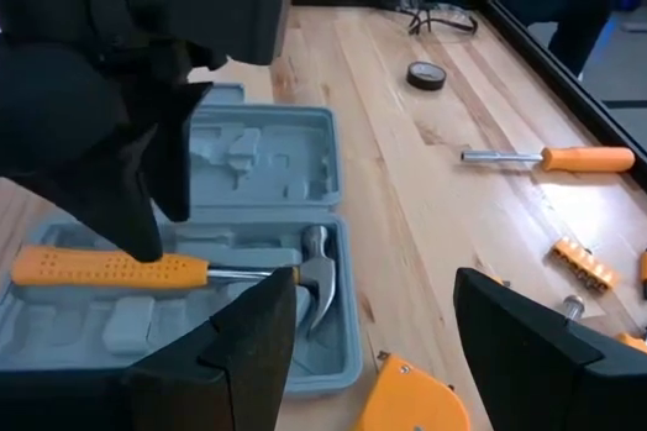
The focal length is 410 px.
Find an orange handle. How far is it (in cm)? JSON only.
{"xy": [48, 266], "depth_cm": 23.3}
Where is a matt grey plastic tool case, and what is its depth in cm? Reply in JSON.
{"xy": [266, 180], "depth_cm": 32.0}
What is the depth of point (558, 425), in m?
0.065
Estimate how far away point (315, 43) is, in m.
0.503
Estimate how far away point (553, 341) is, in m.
0.067
